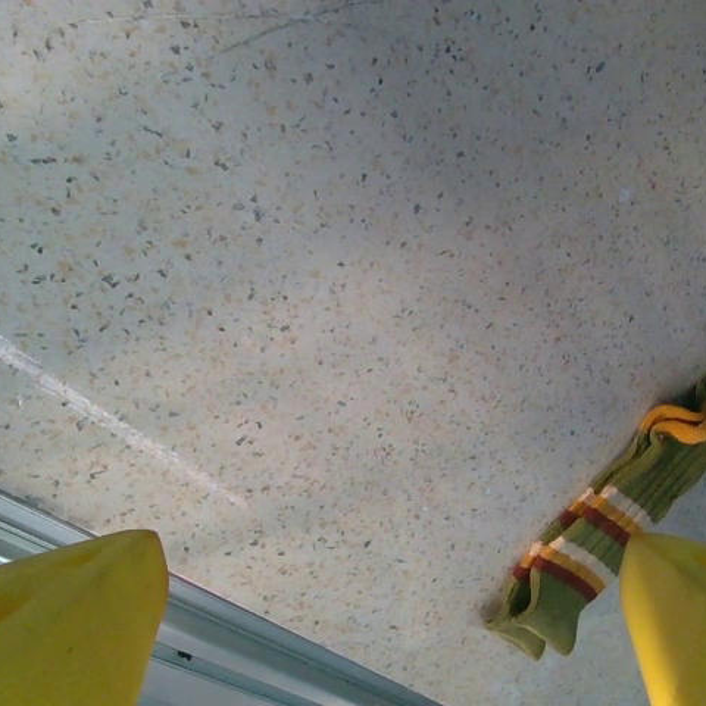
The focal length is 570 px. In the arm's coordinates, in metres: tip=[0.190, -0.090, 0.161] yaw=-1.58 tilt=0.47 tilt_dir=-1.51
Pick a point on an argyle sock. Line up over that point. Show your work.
Argyle sock: at (575, 558)
Where the gripper would land: (211, 289)
Gap right in the image ≈ 0.199 m
Gap up in the image ≈ -0.206 m
Image right, in the arm's axes = (cos(yaw), sin(yaw)) = (cos(-1.58), sin(-1.58)) = (-0.009, -1.000)
Image up, in the arm's axes = (-sin(yaw), cos(yaw)) = (1.000, -0.009)
Move = gap right × image right + gap up × image up = 0.199 × (-0.009, -1.000) + (-0.206) × (1.000, -0.009) = (-0.208, -0.197) m
Goal = tip + move = (0.190, -0.090) + (-0.208, -0.197) = (-0.018, -0.287) m
Distance to move = √((-0.208)² + (-0.197)²) = 0.286 m
Lined up before moving (within 0.02 m)? 0.286 ≥ 0.02, so no
